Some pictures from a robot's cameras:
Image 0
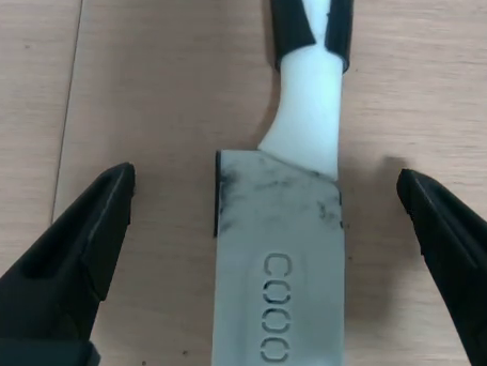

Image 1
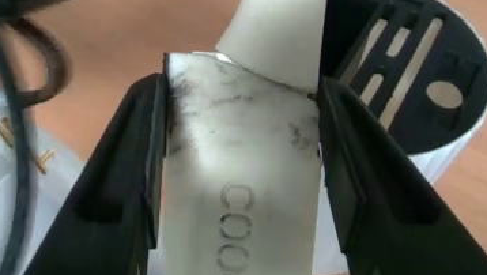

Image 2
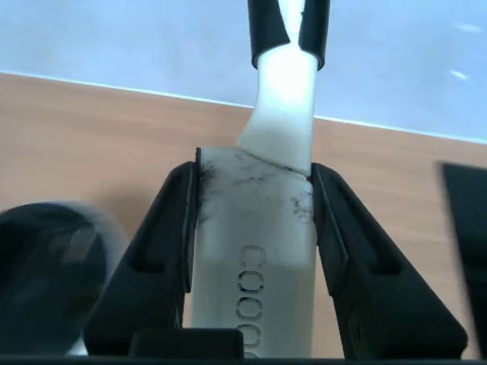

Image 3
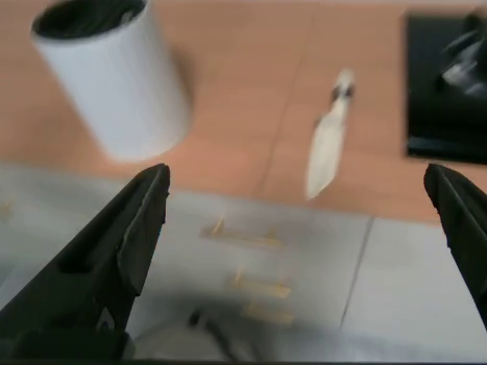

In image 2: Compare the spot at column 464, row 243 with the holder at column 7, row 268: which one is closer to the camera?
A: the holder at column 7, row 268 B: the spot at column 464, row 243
A
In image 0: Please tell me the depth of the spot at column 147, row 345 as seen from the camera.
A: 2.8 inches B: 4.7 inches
B
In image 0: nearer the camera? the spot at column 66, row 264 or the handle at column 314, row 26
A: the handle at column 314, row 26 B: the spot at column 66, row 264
B
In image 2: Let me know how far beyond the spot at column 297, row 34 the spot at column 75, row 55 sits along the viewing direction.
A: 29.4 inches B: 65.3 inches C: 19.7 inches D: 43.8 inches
C
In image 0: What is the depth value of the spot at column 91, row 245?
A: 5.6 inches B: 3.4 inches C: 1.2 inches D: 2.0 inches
B
